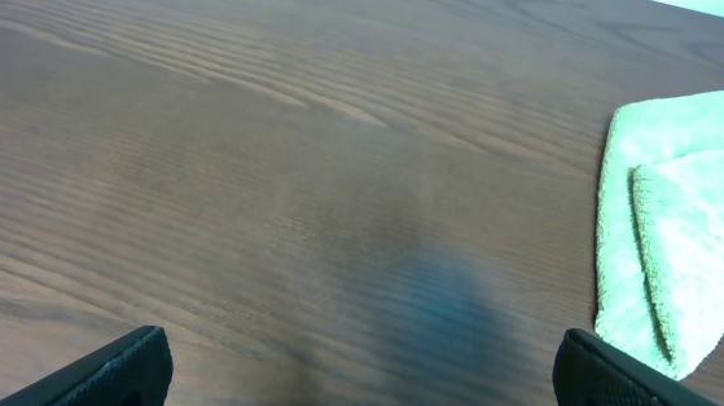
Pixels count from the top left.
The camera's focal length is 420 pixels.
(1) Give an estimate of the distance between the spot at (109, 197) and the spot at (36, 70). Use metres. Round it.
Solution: 0.14 metres
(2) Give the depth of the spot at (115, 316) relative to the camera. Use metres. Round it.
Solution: 0.20 metres
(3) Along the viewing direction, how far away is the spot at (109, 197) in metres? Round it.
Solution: 0.24 metres
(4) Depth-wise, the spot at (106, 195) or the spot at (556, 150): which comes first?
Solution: the spot at (106, 195)
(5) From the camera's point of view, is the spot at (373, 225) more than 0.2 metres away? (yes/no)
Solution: yes
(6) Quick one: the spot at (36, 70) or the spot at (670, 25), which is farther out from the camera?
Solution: the spot at (670, 25)
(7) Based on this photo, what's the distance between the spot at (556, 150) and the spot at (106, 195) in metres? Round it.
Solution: 0.31 metres
